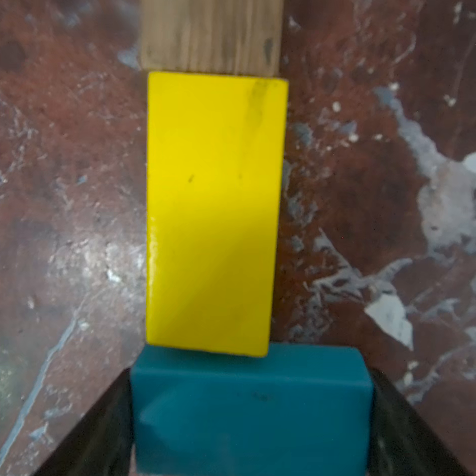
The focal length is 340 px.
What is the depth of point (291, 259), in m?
0.093
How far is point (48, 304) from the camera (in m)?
0.101
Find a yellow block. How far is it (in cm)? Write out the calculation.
Location: (216, 118)
Edges: (199, 349), (218, 76)
Size in pixels = √((218 − 199)² + (349 − 76)²) = 274 px
Real size ≈ 6.0 cm
Depth = focal length × real size ÷ size in pixels = 340 × 6.0 ÷ 274 = 7.4 cm
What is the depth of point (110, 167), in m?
0.092
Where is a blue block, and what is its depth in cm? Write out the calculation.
Location: (233, 418)
Edges: (133, 405), (369, 420)
Size in pixels = √((369 − 133)² + (420 − 405)²) = 236 px
Real size ≈ 5.8 cm
Depth = focal length × real size ÷ size in pixels = 340 × 5.8 ÷ 236 = 8.4 cm
